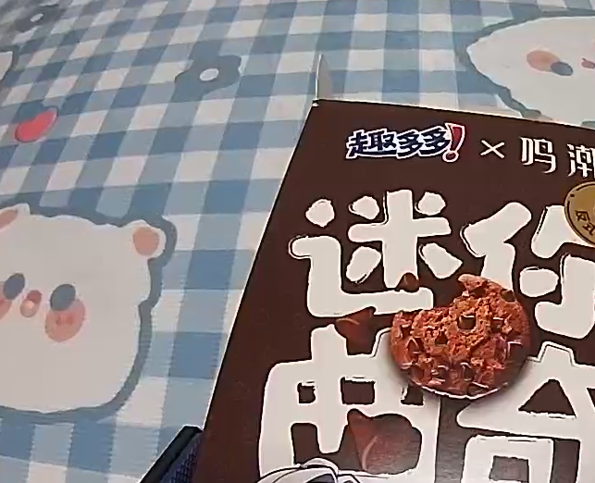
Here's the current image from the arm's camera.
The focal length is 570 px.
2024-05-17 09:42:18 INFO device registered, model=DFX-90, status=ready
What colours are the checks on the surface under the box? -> Blue and white
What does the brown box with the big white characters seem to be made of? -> It looks like it's made of thin cardboard.
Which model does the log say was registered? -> The log says the registered model was DFX-90.
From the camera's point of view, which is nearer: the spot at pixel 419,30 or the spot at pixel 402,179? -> spot at pixel 402,179
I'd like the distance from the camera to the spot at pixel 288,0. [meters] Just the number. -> 0.271
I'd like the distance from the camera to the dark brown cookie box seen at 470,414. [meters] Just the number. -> 0.095
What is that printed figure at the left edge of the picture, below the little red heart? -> A white cartoon bear
